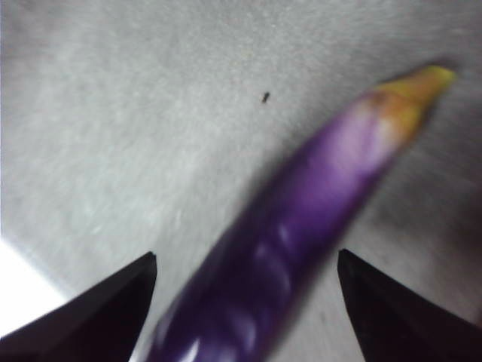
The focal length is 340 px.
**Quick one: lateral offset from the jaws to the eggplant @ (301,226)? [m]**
That's 0.020 meters right.

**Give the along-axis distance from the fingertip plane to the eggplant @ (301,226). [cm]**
About 1.3 centimeters along the axis.

